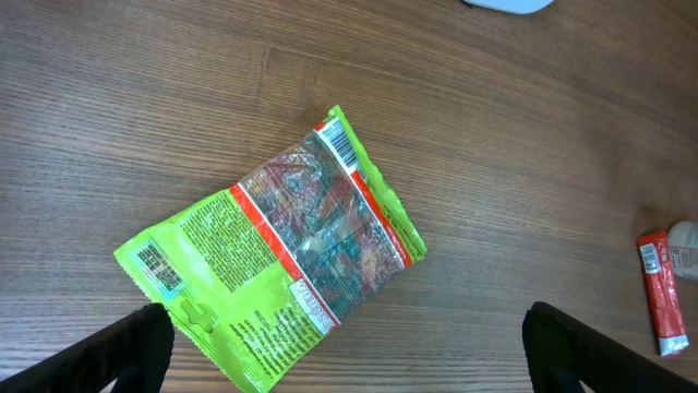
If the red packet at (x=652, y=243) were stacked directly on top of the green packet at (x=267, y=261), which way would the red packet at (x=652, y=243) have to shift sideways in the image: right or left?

Left.

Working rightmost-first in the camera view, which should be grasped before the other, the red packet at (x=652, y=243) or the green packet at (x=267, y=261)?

The red packet.

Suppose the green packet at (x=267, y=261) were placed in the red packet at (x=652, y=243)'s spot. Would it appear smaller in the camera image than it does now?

Yes.

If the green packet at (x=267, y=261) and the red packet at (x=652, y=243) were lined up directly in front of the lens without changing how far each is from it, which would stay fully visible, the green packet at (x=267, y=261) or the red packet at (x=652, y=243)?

The green packet.

